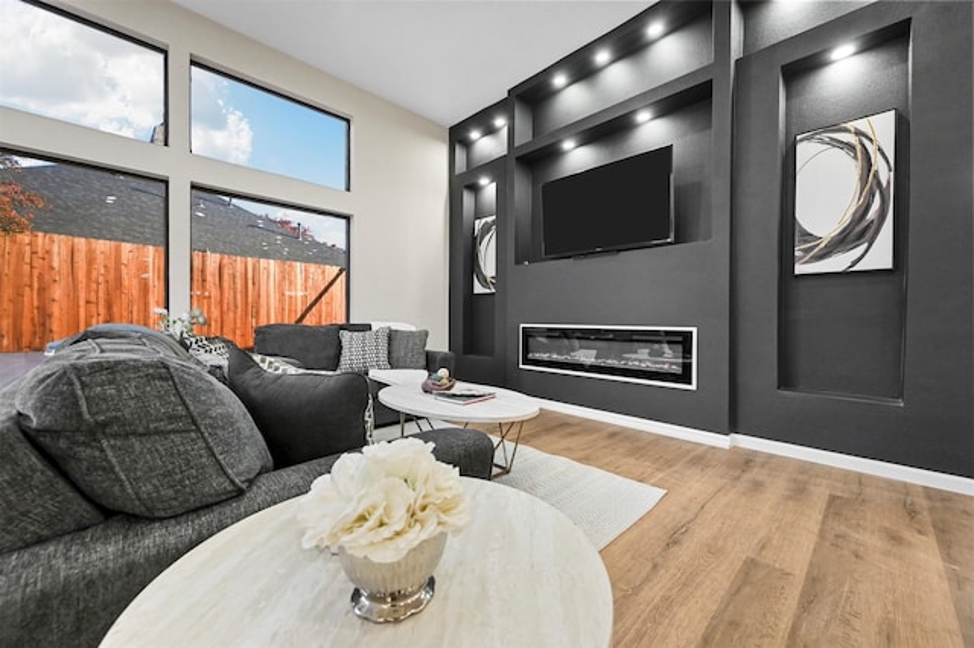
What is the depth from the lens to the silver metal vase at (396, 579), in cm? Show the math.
Edges: (338, 557), (448, 539)
Actual size across the line of sight ≈ 14.7 cm
Size in the image = √((448 - 338)² + (557 - 539)²) = 111 px
Focal length ≈ 400 px
Depth = focal length × actual size / size in the image = 400 × 14.7 / 111 = 53.0 cm
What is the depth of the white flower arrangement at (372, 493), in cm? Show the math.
Edges: (298, 508), (467, 508)
Actual size across the line of sight ≈ 22.1 cm
Size in the image = 467 - 298 = 169 px
Depth = focal length × actual size / size in the image = 400 × 22.1 / 169 = 52.3 cm
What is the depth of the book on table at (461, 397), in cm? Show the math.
Edges: (434, 396), (496, 396)
Actual size across the line of sight ≈ 34.7 cm
Size in the image = 496 - 434 = 62 px
Depth = focal length × actual size / size in the image = 400 × 34.7 / 62 = 223.9 cm
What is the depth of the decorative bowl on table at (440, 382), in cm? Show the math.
Edges: (422, 383), (455, 383)
Actual size across the line of sight ≈ 20.4 cm
Size in the image = 455 - 422 = 33 px
Depth = focal length × actual size / size in the image = 400 × 20.4 / 33 = 247.3 cm
